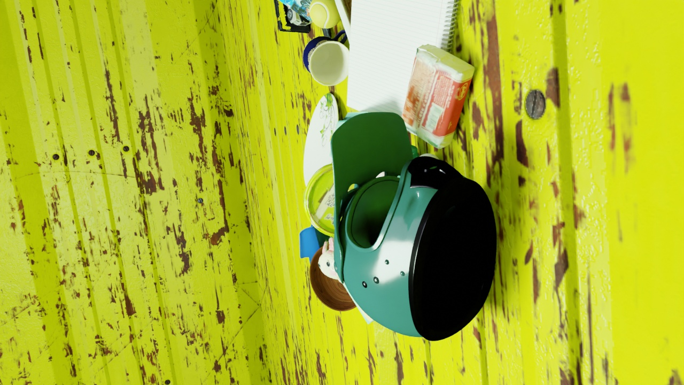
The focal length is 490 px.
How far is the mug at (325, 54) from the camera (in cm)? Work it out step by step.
Edge pixels: (326, 35), (326, 85)
Physical span ≈ 10.0 cm
Span in the image = 85 - 35 = 50 px
Distance from the camera = focal length · physical span / span in the image = 490 · 10.0 / 50 = 98.0 cm
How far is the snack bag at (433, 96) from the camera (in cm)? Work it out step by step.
Edge pixels: (448, 52), (421, 138)
Physical span ≈ 11.7 cm
Span in the image = √((448 - 421)² + (138 - 52)²) = 90 px
Distance from the camera = focal length · physical span / span in the image = 490 · 11.7 / 90 = 63.7 cm
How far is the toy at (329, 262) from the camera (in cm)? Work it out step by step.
Edge pixels: (330, 237), (338, 281)
Physical span ≈ 8.4 cm
Span in the image = √((338 - 330)² + (281 - 237)²) = 45 px
Distance from the camera = focal length · physical span / span in the image = 490 · 8.4 / 45 = 91.5 cm
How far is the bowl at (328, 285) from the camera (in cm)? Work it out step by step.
Edge pixels: (315, 252), (348, 310)
Physical span ≈ 14.6 cm
Span in the image = √((348 - 315)² + (310 - 252)²) = 67 px
Distance from the camera = focal length · physical span / span in the image = 490 · 14.6 / 67 = 106.8 cm
